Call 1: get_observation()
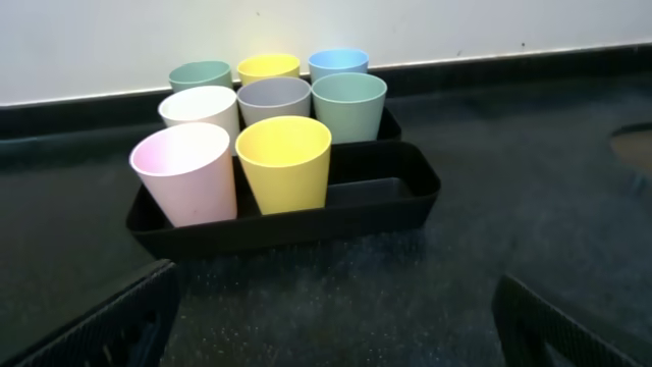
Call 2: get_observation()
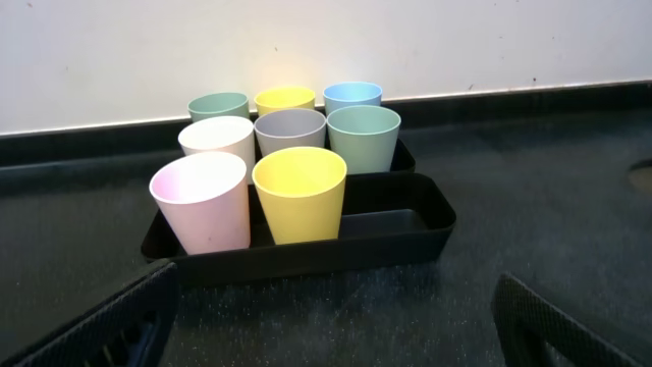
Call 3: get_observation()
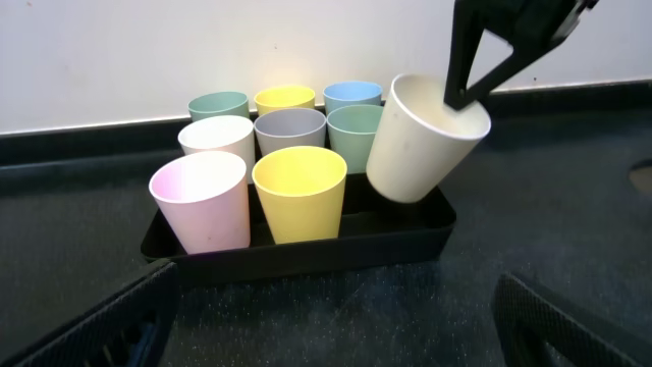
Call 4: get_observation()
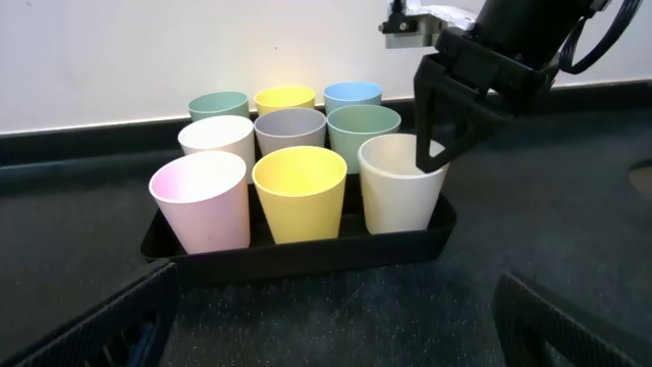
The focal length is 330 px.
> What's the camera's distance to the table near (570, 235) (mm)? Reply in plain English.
About 309mm from the camera.
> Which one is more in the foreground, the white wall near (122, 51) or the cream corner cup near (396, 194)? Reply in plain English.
Closer: the cream corner cup
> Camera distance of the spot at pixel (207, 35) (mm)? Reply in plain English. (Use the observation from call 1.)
Around 423mm.
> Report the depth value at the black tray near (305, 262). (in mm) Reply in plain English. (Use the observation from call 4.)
Roughly 274mm.
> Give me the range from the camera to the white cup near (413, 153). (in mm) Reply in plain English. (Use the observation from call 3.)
Looks like 232mm.
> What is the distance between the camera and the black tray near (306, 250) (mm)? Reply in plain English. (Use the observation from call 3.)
The camera is 263mm from the black tray near (306, 250).
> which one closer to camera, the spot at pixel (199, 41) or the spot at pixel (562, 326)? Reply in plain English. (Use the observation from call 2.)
I'd say the spot at pixel (562, 326).
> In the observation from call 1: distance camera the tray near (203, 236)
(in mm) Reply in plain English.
265mm, roughly.
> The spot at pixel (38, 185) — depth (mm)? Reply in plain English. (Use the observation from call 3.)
About 429mm from the camera.
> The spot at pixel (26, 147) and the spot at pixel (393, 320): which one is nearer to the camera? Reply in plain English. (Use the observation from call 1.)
It looks like the spot at pixel (393, 320) is nearer.
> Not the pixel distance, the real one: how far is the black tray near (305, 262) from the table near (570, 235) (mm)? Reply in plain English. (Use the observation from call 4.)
They're about 253mm apart.
